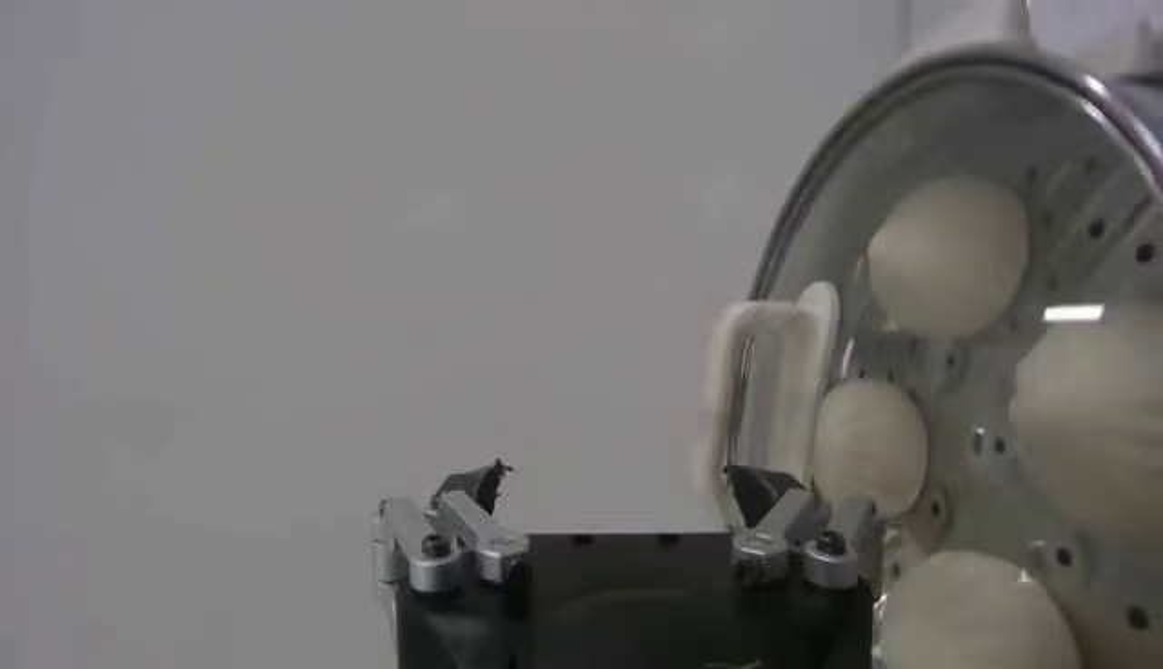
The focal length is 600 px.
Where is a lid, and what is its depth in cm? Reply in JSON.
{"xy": [971, 215], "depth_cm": 29.2}
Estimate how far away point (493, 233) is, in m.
0.59
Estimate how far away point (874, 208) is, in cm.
31.9
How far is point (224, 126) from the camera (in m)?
0.56
